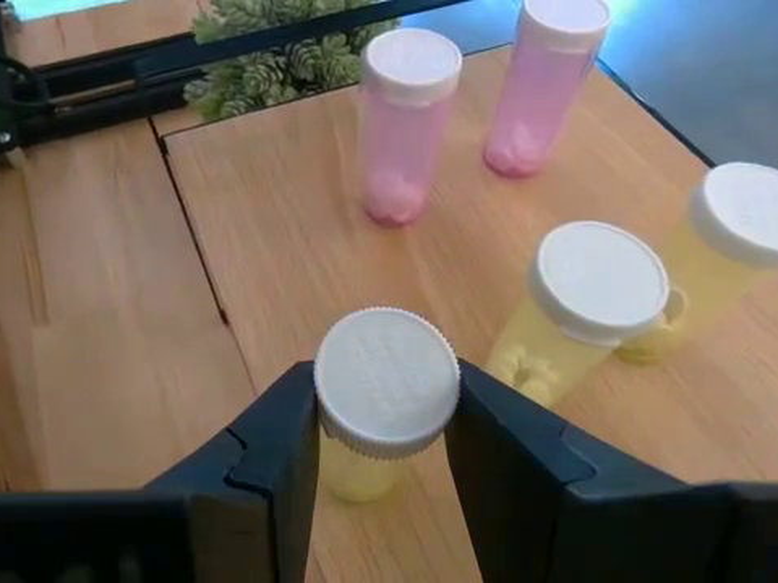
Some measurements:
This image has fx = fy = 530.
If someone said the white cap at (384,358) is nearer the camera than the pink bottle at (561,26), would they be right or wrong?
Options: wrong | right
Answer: right
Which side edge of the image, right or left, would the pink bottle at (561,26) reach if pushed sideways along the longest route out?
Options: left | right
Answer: left
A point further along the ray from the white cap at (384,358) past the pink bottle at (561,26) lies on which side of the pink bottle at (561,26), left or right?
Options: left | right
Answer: right
